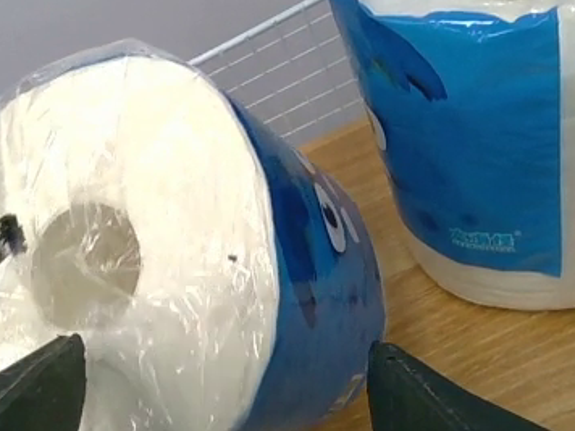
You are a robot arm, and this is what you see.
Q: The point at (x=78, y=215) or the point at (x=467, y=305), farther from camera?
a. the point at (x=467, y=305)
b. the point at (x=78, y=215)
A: a
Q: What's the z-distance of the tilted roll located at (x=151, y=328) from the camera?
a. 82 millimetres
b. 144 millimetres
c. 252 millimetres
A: b
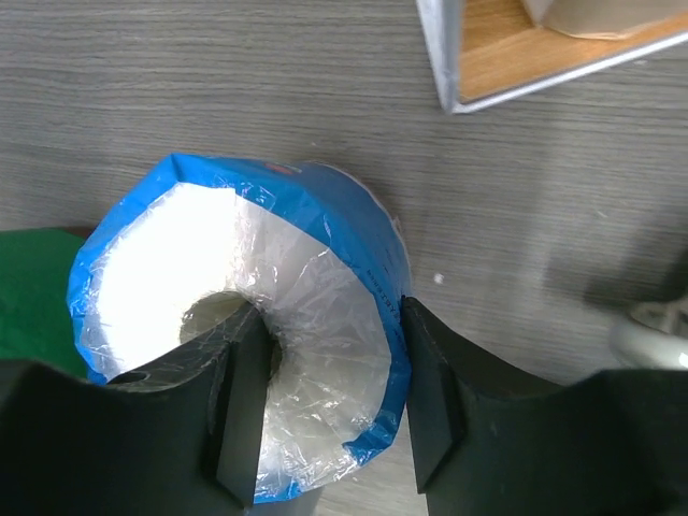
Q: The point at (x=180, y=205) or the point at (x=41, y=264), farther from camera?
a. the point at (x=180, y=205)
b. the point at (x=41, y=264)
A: b
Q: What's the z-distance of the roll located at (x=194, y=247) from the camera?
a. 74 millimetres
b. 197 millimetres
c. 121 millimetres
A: c
